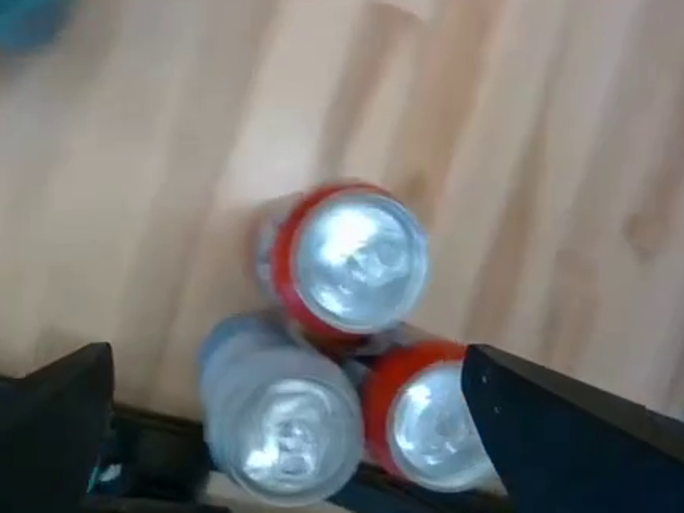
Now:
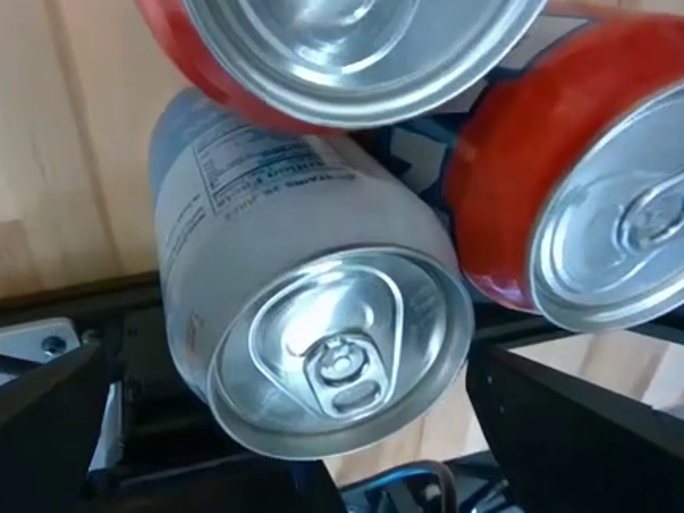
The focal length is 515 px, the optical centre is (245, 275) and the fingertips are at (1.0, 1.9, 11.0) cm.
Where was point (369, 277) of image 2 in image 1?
[320, 399]
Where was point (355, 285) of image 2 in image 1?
[313, 399]
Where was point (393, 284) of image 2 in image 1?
[329, 407]
